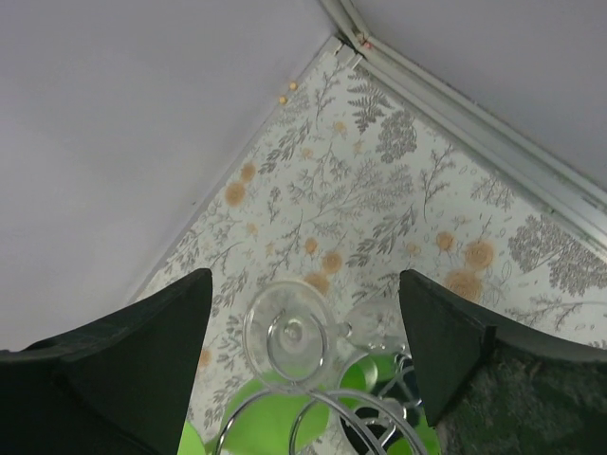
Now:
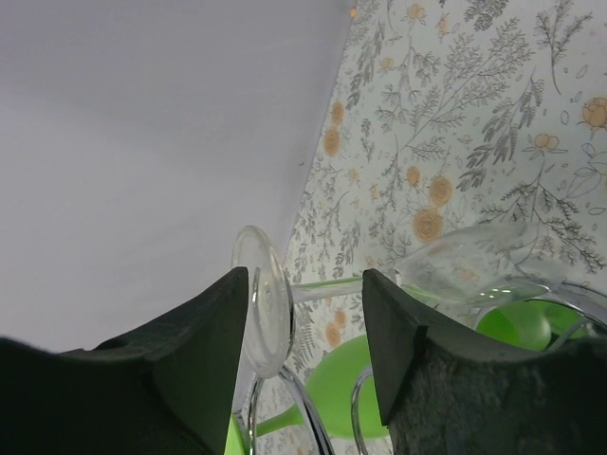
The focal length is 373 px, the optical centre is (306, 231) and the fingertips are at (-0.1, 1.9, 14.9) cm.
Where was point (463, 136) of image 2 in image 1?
[358, 227]
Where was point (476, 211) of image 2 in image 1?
[358, 284]
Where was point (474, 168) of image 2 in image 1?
[362, 253]
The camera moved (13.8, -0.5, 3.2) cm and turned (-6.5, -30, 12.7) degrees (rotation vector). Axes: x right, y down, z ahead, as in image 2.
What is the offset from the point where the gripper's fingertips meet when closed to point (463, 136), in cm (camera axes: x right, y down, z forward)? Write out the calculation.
Match in image 1: (358, 227)
Lens distortion: small
With the camera's turn undone = (358, 227) rotated by (6.5, 30, -12.7) degrees = (588, 137)
Shift in x = 588 - 463 = 125 px
Pixels from centre = 588 - 306 = 282 px
Depth = (focal length * move right - pixels from centre * move ahead) / shift = (373 * 13.8 - 282 * 3.2) / 125 = (5147.4 - 902.4) / 125 = 4245 / 125 = 34.0 cm
Right of the camera ≈ 14.4 cm
Down from the camera ≈ -8.8 cm
From the fingertips = (right, down, depth) - fingertips = (14.4, -8.8, 34.0) - (-0.1, 1.9, 14.9) = (14.5, -10.7, 19.1) cm
Would closing now pinch that exact spot? no
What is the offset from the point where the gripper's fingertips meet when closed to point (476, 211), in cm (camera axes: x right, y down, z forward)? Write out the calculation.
Match in image 1: (358, 284)
Lens distortion: small
With the camera's turn undone = (358, 284) rotated by (6.5, 30, -12.7) degrees = (603, 207)
Shift in x = 603 - 476 = 127 px
Pixels from centre = 603 - 306 = 297 px
Depth = (focal length * move right - pixels from centre * move ahead) / shift = (373 * 13.8 - 297 * 3.2) / 127 = (5147.4 - 950.4) / 127 = 4197 / 127 = 33.0 cm
Right of the camera = (x - centre x) * depth / focal length = (476 - 306) * 33.0 / 373 = 15.0 cm
Down from the camera = (y - centre y) * depth / focal length = (211 - 231) * 33.0 / 373 = -1.8 cm
From the fingertips = (right, down, depth) - fingertips = (15.0, -1.8, 33.0) - (-0.1, 1.9, 14.9) = (15.1, -3.7, 18.1) cm
Would closing now pinch that exact spot? no
